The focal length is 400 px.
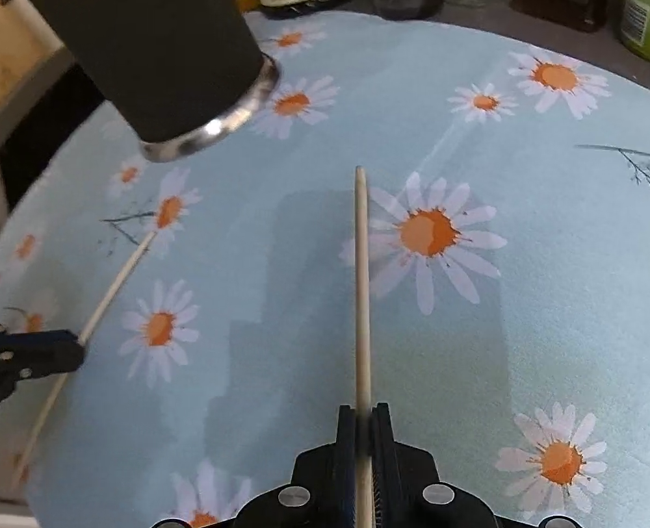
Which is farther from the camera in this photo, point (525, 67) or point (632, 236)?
point (525, 67)

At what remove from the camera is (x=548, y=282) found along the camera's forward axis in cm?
13.5

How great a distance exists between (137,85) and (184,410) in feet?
0.615

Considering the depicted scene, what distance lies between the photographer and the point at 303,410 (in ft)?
0.464

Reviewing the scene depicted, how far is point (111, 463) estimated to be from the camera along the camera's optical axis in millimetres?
156

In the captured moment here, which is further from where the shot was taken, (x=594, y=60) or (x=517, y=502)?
(x=594, y=60)

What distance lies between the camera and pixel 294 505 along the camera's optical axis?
0.071 metres

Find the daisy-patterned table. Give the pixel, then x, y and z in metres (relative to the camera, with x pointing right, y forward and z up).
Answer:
(616, 310), at (0.109, 0.121, -0.014)

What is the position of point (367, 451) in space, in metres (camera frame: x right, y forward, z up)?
(0.012, 0.108, -0.055)

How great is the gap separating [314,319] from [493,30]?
23.3cm

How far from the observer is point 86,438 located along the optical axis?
0.168m

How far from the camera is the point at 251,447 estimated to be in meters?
0.140

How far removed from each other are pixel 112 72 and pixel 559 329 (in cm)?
26.4

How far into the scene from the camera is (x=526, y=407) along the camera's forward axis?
0.383ft

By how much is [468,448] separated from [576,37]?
10.71 inches

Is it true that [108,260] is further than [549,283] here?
Yes

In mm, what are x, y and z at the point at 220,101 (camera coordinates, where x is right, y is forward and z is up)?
(-67, 236, 105)

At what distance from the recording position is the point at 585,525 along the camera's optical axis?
8.9 cm
